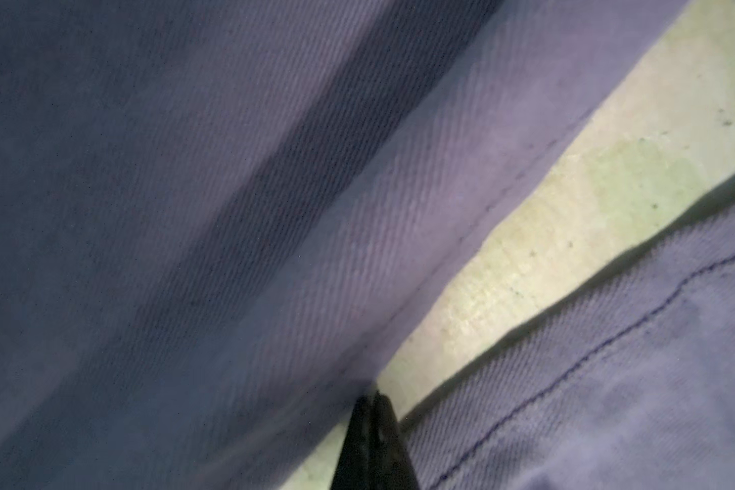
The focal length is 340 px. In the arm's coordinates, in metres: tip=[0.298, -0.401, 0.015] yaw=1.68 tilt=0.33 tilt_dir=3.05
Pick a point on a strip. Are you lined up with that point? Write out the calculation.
Strip: pixel (697, 328)
Where the gripper would land: (369, 406)
Offset right in the picture ~ 0.094 m
Offset up in the picture ~ 0.019 m
Picture right, in the arm's axes = (cos(yaw), sin(yaw)) = (cos(1.68), sin(1.68)) = (-0.109, 0.994)
Picture up, in the arm's axes = (-sin(yaw), cos(yaw)) = (-0.994, -0.109)
Move = offset right * picture right + offset up * picture up = 0.094 * (-0.109, 0.994) + 0.019 * (-0.994, -0.109) = (-0.029, 0.091) m
Goal = tip + move = (0.298, -0.401) + (-0.029, 0.091) = (0.269, -0.310) m
Distance to move = sqrt((-0.029)**2 + 0.091**2) = 0.096 m
Lined up (within 0.02 m)? 0.096 >= 0.02, so no
